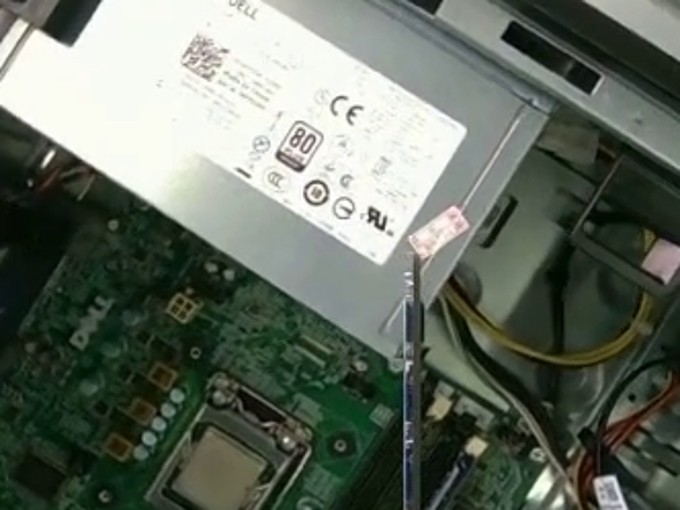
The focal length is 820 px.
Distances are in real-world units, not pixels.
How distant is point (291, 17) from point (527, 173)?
178mm

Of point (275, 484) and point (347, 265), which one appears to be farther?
point (275, 484)

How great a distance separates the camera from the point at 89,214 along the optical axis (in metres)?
0.349

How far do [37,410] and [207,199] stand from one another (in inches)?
7.59

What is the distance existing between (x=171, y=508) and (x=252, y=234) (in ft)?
0.612

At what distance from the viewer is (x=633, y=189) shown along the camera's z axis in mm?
211

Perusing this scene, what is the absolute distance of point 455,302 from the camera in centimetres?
33.7

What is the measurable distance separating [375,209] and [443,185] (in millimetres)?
19

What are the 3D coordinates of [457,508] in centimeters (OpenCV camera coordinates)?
(5.0, 10.8, 34.4)

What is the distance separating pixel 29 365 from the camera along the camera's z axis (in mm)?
361

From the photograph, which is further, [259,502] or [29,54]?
[259,502]

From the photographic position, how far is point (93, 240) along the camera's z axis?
359 millimetres

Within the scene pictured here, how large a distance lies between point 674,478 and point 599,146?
19.0 cm

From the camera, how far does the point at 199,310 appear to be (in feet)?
1.172

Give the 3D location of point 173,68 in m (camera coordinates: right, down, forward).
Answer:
(-0.044, -0.049, 0.216)

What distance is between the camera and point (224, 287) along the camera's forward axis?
356 mm

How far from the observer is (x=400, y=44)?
8.35 inches

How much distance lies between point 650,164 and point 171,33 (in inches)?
5.13

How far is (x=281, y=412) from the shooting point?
35.2 cm

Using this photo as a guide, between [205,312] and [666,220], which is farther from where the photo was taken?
[205,312]

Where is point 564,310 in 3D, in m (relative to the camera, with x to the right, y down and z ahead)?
(0.099, 0.024, 0.358)
